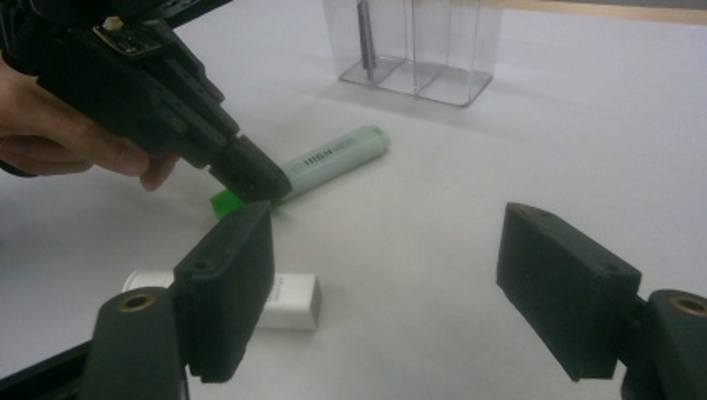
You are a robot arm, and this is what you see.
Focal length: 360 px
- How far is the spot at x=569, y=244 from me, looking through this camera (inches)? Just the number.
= 2.9
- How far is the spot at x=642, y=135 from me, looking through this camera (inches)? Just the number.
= 8.9
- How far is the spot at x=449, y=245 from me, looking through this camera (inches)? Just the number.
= 7.4
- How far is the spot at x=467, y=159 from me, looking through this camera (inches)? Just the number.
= 9.2
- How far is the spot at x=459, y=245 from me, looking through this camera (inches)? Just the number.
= 7.4
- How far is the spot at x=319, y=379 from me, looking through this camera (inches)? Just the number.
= 5.9
